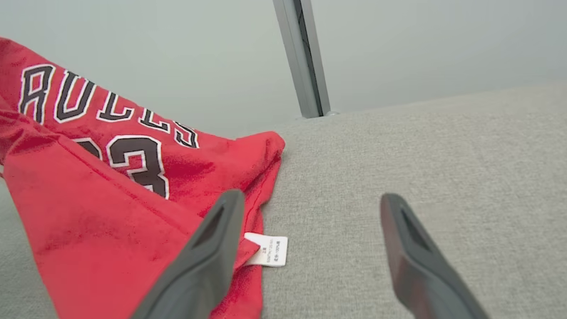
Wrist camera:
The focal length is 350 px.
farther target (the spot at pixel x=197, y=118, the jersey seen at x=97, y=215) = the spot at pixel x=197, y=118
farther target (the spot at pixel x=337, y=250, the spot at pixel x=358, y=56) = the spot at pixel x=358, y=56
farther target (the spot at pixel x=539, y=33, the spot at pixel x=95, y=18) = the spot at pixel x=95, y=18
farther target (the spot at pixel x=237, y=38, the spot at pixel x=463, y=262) = the spot at pixel x=237, y=38
the spot at pixel x=237, y=38 / the jersey seen at x=97, y=215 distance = 54.3 centimetres
